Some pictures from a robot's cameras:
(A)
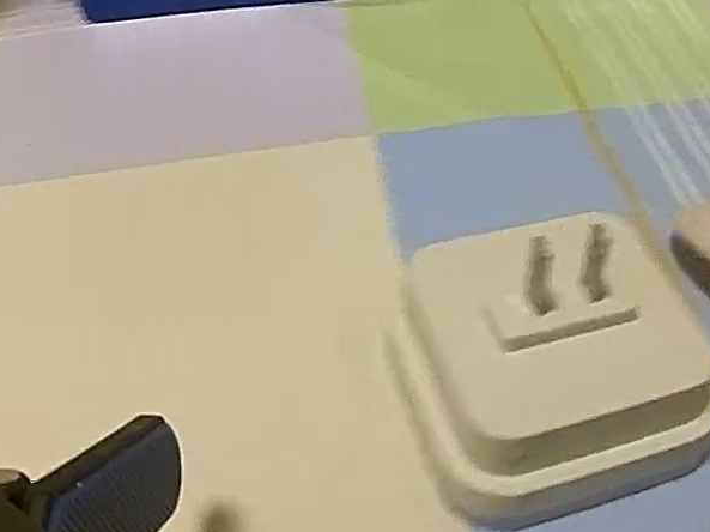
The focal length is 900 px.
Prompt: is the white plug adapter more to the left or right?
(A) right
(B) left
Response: (A)

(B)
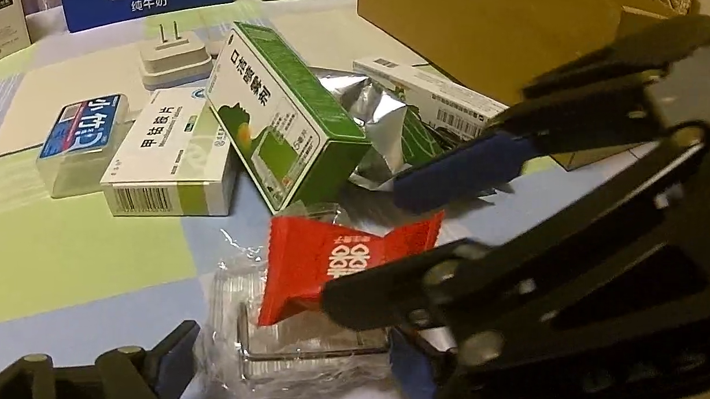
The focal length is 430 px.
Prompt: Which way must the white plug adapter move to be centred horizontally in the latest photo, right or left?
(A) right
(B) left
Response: (A)

